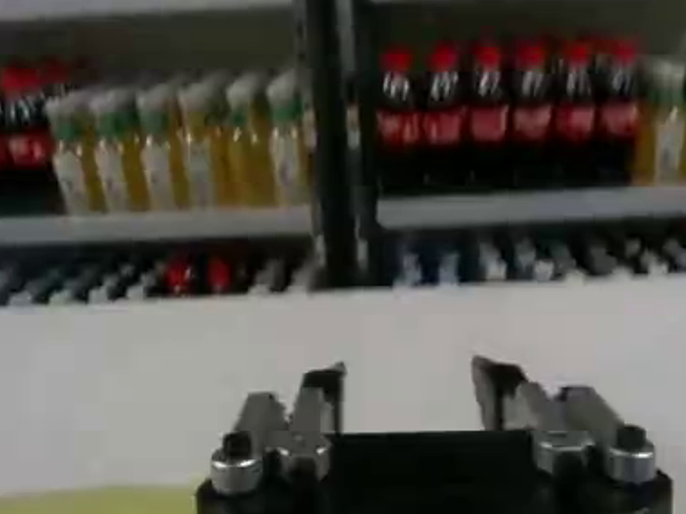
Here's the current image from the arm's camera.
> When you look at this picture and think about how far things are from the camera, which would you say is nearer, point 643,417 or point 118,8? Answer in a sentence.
When point 643,417 and point 118,8 are compared by distance to the camera, the closer is point 643,417.
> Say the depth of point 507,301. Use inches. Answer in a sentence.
From the viewpoint of this photo, point 507,301 is 18.4 inches away.
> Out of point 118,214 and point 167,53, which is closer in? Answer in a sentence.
Of the two, point 118,214 and point 167,53, the one nearest the camera is point 118,214.
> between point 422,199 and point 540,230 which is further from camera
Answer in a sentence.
Depth comparison of point 422,199 and point 540,230: the farther is point 540,230.
